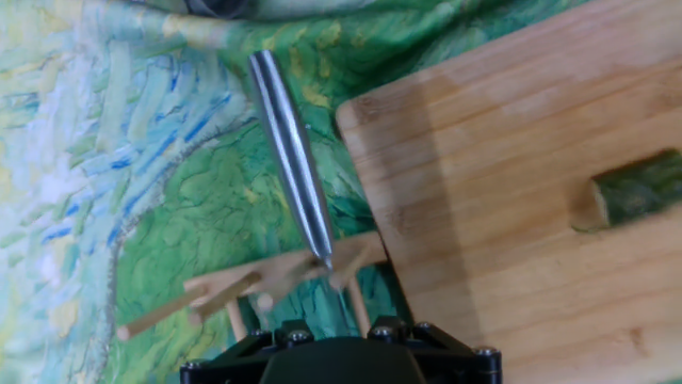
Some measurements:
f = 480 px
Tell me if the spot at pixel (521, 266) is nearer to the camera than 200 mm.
No.

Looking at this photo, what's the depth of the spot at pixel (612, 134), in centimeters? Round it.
30 cm.

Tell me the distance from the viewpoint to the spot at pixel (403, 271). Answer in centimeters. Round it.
33 cm.

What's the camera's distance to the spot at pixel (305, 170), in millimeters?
269 mm.

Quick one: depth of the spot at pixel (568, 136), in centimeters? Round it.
30 cm.

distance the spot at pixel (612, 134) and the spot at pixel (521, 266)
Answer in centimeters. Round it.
10 cm.

